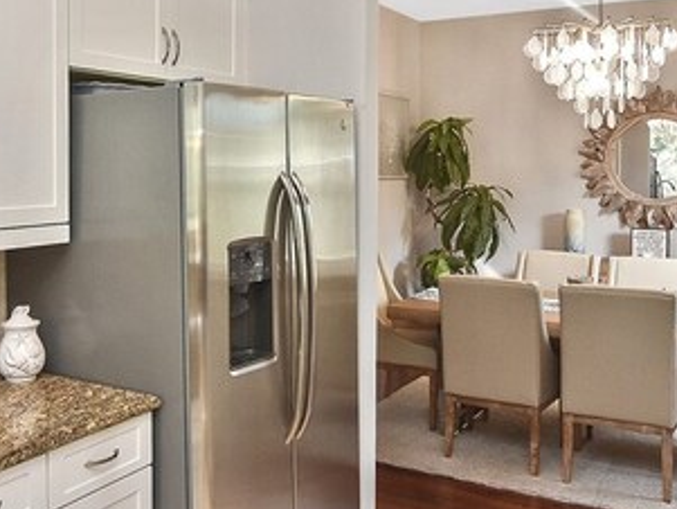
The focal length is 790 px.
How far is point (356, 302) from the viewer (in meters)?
2.81

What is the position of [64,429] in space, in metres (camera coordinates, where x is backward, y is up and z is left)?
(-1.87, -0.42, 0.66)

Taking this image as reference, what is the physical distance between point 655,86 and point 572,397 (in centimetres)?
304

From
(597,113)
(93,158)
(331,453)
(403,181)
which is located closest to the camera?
(93,158)

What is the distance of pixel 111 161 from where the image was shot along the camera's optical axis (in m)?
2.15

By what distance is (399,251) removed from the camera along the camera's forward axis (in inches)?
248

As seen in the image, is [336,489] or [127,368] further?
[336,489]

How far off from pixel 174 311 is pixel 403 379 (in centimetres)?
361

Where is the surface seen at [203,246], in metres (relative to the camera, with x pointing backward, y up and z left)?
(-2.07, 0.02, 0.36)

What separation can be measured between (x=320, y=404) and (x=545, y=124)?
14.2 feet

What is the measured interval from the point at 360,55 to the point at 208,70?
1.79 ft

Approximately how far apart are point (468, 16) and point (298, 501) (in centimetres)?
489

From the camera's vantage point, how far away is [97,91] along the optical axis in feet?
7.12

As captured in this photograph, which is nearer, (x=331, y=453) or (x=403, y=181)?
(x=331, y=453)

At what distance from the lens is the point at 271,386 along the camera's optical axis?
238 centimetres

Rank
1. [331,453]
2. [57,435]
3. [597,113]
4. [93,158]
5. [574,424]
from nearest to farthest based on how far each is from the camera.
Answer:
1. [57,435]
2. [93,158]
3. [331,453]
4. [574,424]
5. [597,113]

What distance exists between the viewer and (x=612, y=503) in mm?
3813

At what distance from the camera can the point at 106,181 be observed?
2.17m

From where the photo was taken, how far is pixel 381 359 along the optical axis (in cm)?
479

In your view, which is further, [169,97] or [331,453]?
[331,453]

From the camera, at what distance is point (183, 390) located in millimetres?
2120

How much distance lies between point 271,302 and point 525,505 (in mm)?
1981

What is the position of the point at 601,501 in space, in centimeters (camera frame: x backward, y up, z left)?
(-383, -110, -117)
